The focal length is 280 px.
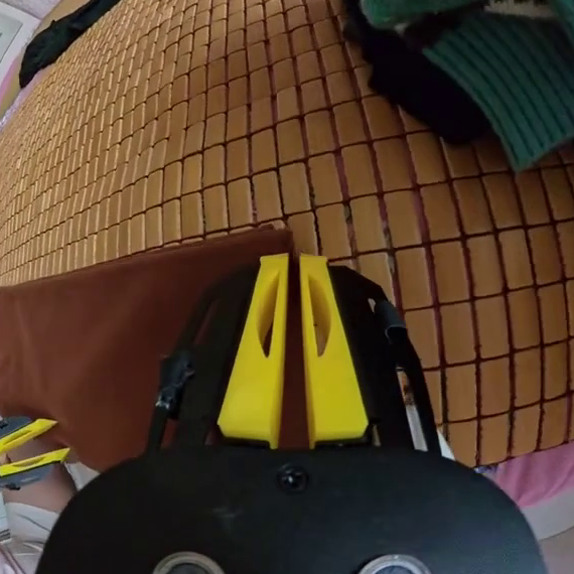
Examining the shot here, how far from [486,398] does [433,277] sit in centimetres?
7.8

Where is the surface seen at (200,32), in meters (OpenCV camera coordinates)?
(-0.095, -0.267, 0.214)

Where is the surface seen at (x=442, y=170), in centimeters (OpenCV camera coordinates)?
(9.1, -6.6, 13.9)

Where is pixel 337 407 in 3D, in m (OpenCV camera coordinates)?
(0.012, 0.029, 0.065)

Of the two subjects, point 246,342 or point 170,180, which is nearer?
point 246,342

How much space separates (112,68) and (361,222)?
16.01 inches

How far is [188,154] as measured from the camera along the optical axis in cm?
20.6

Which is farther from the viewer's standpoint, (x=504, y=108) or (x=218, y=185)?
(x=218, y=185)

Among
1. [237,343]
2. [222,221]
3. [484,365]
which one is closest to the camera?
[237,343]

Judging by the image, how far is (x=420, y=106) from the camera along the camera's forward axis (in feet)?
0.435

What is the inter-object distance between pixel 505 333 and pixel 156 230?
0.254 metres

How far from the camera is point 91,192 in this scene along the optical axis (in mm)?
265

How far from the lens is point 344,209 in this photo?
161 millimetres

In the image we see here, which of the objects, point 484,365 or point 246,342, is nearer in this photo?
point 246,342

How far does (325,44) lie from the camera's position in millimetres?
167

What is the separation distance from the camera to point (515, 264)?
126 mm

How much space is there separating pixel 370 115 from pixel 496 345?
0.159 metres

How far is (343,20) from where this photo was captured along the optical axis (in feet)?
0.530

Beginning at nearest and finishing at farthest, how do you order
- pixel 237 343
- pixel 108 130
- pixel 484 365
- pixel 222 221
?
pixel 237 343
pixel 484 365
pixel 222 221
pixel 108 130

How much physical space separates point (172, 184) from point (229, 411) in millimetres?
198

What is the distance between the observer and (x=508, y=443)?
0.404 ft

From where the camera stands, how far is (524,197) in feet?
0.402

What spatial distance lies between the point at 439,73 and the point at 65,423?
0.488 metres
